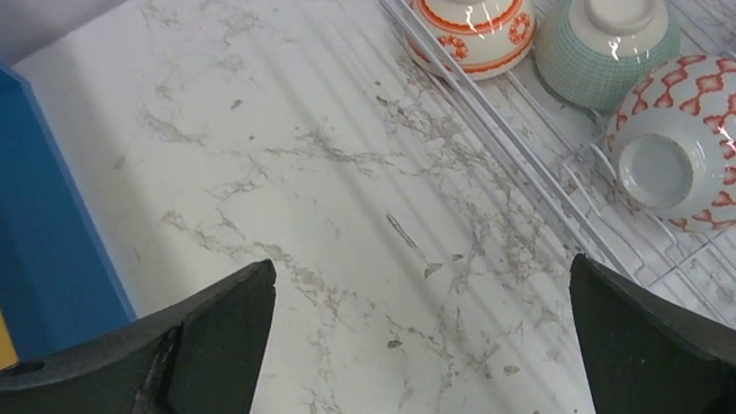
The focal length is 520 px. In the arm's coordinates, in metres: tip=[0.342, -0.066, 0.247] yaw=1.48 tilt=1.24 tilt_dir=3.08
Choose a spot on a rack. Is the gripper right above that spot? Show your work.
Rack: pixel (524, 153)
Where the gripper would land: (456, 349)
Error right in the picture ~ 0.056 m
Error up in the picture ~ 0.143 m
Picture right, in the arm's axes = (cos(yaw), sin(yaw)) = (cos(1.48), sin(1.48)) = (0.091, 0.996)
Picture up, in the arm's axes = (-sin(yaw), cos(yaw)) = (-0.996, 0.091)
Move = error right * picture right + error up * picture up = 0.056 * (0.091, 0.996) + 0.143 * (-0.996, 0.091) = (-0.137, 0.069) m
Goal = tip + move = (0.342, -0.066) + (-0.137, 0.069) = (0.205, 0.003) m
Distance to move = sqrt((-0.137)**2 + 0.069**2) = 0.153 m
Lined up (within 0.02 m)? 0.153 >= 0.02, so no
